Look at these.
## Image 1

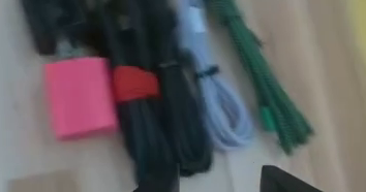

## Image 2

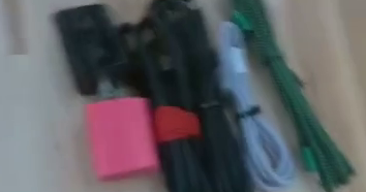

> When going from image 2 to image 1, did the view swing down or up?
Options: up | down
down
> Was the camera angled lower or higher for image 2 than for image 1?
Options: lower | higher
higher
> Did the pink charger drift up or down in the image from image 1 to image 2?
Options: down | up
down
